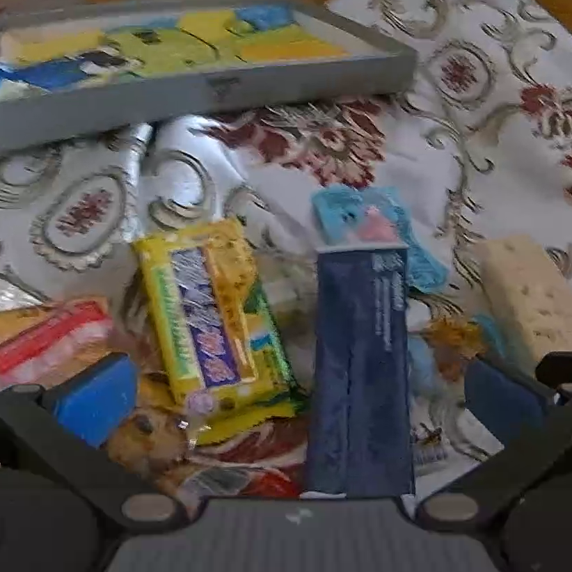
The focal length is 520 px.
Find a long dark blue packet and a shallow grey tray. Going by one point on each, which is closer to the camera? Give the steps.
Long dark blue packet: pixel (360, 447), depth ≈ 16.4 cm
Shallow grey tray: pixel (380, 64), depth ≈ 40.6 cm
Depths: 16.4 < 40.6
Closer to the camera: long dark blue packet
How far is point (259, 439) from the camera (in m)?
0.19
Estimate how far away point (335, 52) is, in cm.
50.4
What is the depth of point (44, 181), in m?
0.30
